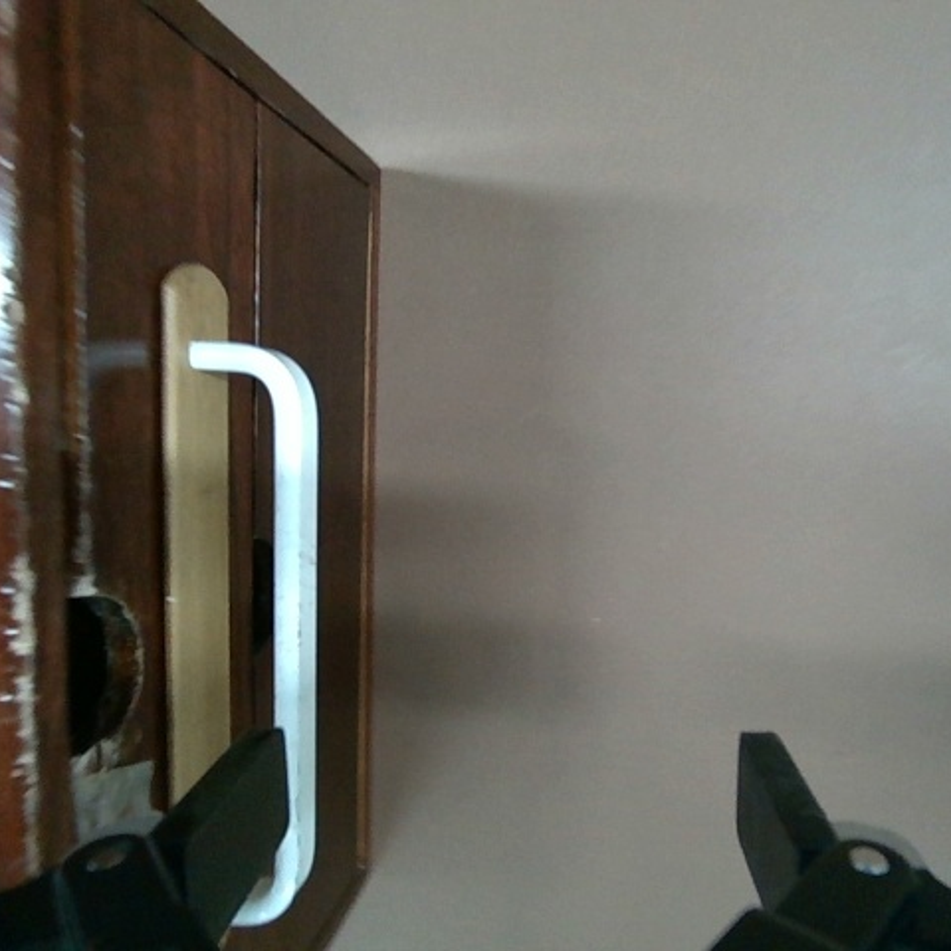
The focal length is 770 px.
[INFO] L/R of the handle at (288, 595) w.r.t. gripper: left
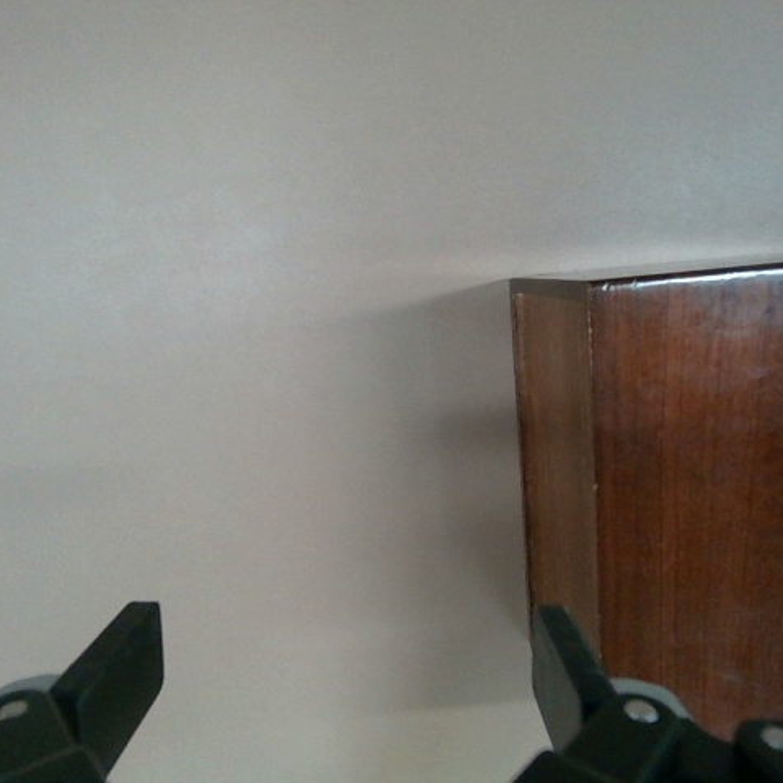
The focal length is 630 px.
[INFO] L/R of the wooden box at (741, 490) w.r.t. gripper: right
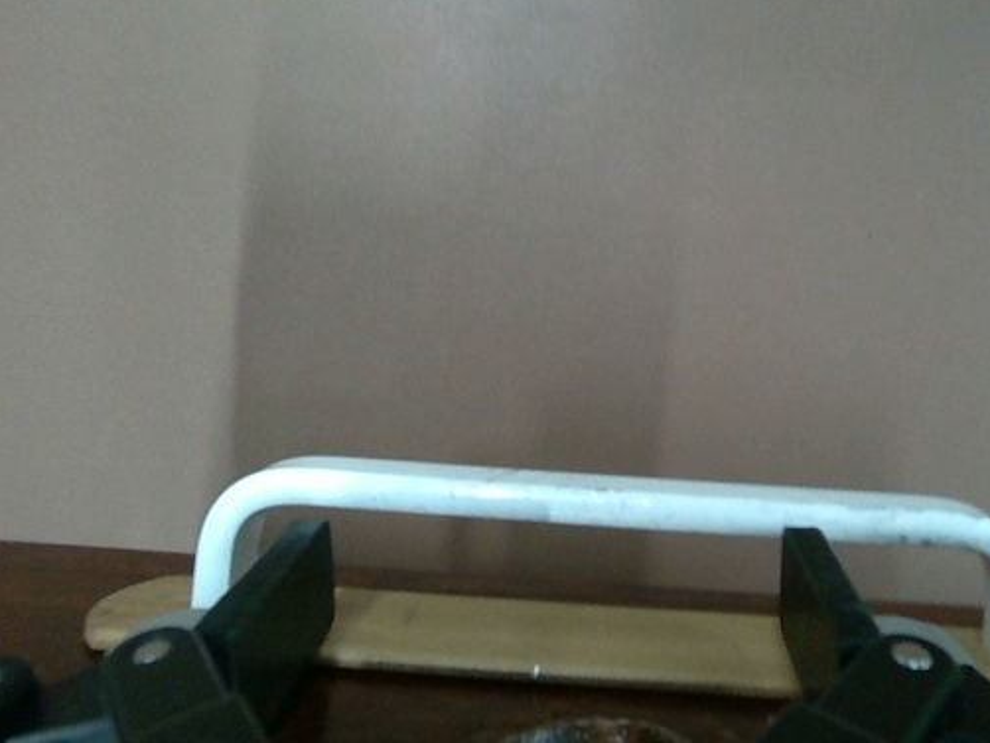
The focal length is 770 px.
[INFO] L/R of the white U-shaped bar handle at (620, 497) w.r.t. gripper: right
